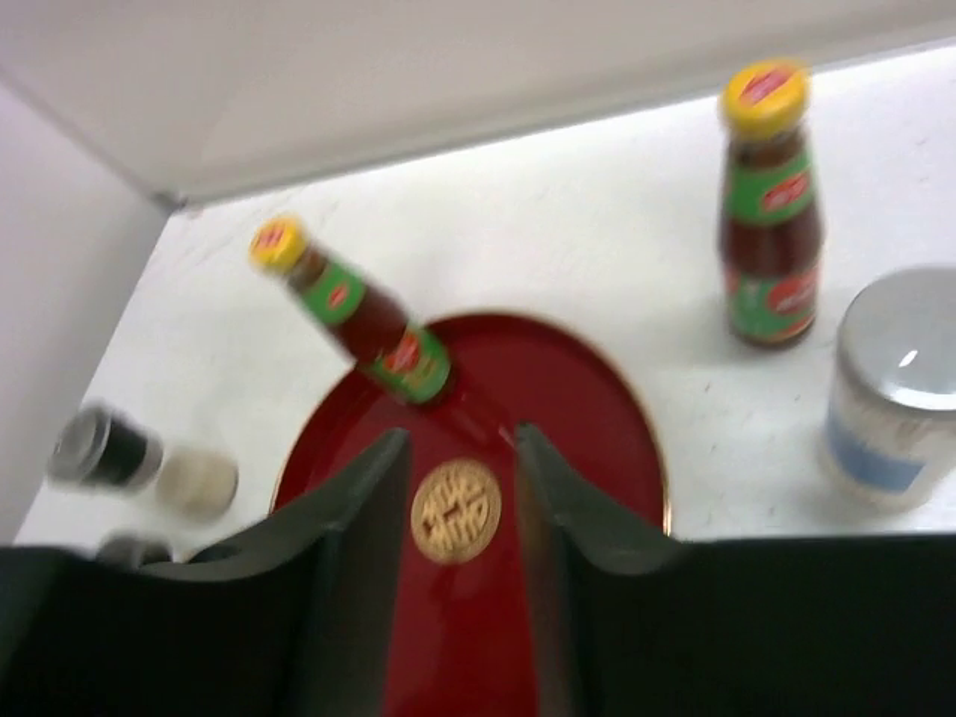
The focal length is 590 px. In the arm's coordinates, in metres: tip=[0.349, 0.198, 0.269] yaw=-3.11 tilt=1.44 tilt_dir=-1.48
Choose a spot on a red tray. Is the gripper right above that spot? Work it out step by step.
Red tray: at (459, 660)
Where the gripper would land: (654, 599)
Error right in the image ≈ -0.126 m
Error up in the image ≈ -0.027 m
Image right, in the arm's axes = (cos(yaw), sin(yaw)) = (cos(-3.11), sin(-3.11)) = (-1.000, -0.032)
Image up, in the arm's axes = (-sin(yaw), cos(yaw)) = (0.032, -1.000)
Move = error right × image right + error up × image up = -0.126 × (-1.000, -0.032) + (-0.027) × (0.032, -1.000) = (0.125, 0.031) m
Goal = tip + move = (0.349, 0.198) + (0.125, 0.031) = (0.474, 0.229) m
Length of the move = √(0.125² + 0.031²) = 0.129 m
Lined up (within 0.02 m)? 0.129 ≥ 0.02, so no
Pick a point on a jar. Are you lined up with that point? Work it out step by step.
Jar: at (888, 451)
Where the gripper would land: (654, 599)
Error right in the image ≈ 0.120 m
Error up in the image ≈ 0.032 m
Image right, in the arm's axes = (cos(yaw), sin(yaw)) = (cos(-3.11), sin(-3.11)) = (-1.000, -0.032)
Image up, in the arm's axes = (-sin(yaw), cos(yaw)) = (0.032, -1.000)
Move = error right × image right + error up × image up = 0.120 × (-1.000, -0.032) + 0.032 × (0.032, -1.000) = (-0.119, -0.036) m
Goal = tip + move = (0.349, 0.198) + (-0.119, -0.036) = (0.230, 0.162) m
Length of the move = √((-0.119)² + (-0.036)²) = 0.124 m
Lined up (within 0.02 m)? 0.124 ≥ 0.02, so no
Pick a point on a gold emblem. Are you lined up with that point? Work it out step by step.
Gold emblem: at (456, 507)
Where the gripper would land: (654, 599)
Error right in the image ≈ -0.127 m
Error up in the image ≈ 0.072 m
Image right, in the arm's axes = (cos(yaw), sin(yaw)) = (cos(-3.11), sin(-3.11)) = (-1.000, -0.032)
Image up, in the arm's axes = (-sin(yaw), cos(yaw)) = (0.032, -1.000)
Move = error right × image right + error up × image up = -0.127 × (-1.000, -0.032) + 0.072 × (0.032, -1.000) = (0.129, -0.068) m
Goal = tip + move = (0.349, 0.198) + (0.129, -0.068) = (0.478, 0.130) m
Length of the move = √(0.129² + (-0.068)²) = 0.146 m
Lined up (within 0.02 m)? 0.146 ≥ 0.02, so no
